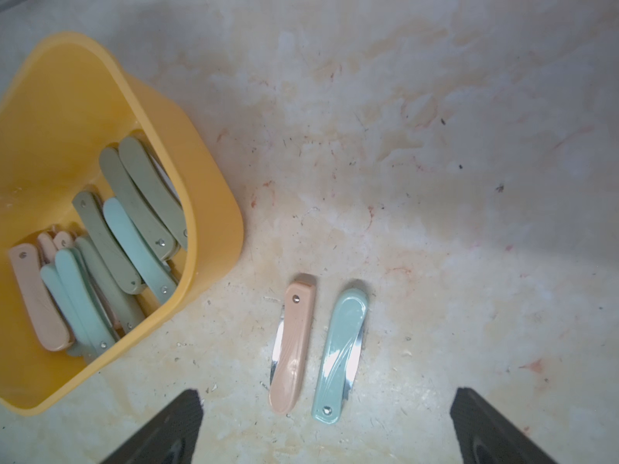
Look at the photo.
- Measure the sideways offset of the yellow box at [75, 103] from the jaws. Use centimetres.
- 17.2 centimetres left
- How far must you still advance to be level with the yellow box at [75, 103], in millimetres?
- about 132 millimetres
